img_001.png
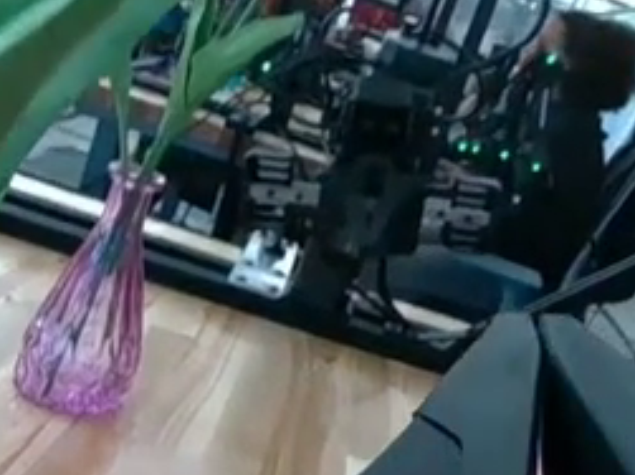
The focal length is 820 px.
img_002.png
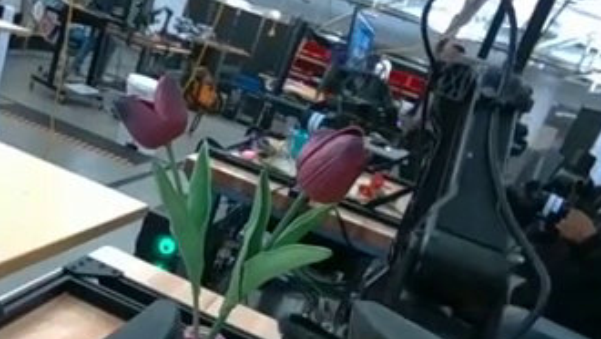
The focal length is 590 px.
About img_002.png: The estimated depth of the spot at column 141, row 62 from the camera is 218.0 inches.
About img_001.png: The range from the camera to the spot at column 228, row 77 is 18.7 inches.
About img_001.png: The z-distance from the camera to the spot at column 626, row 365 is 3.3 inches.
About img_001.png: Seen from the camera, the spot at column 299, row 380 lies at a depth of 26.3 inches.
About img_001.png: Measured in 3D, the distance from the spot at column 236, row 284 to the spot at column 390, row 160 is 9.6 inches.
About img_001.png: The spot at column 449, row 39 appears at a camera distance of 26.2 inches.
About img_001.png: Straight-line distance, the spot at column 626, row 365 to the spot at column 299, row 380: 23.5 inches.
